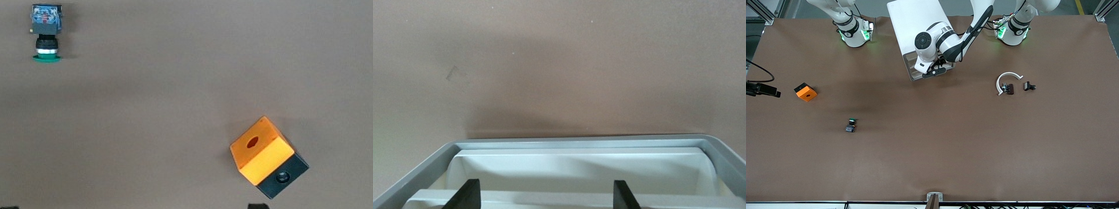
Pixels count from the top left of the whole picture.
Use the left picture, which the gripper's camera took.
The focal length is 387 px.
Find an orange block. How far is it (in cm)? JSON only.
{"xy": [267, 156], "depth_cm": 50.7}
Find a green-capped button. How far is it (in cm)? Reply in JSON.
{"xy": [45, 33], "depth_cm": 51.3}
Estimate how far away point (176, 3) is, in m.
0.528
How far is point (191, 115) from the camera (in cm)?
57.2
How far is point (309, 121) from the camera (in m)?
0.574
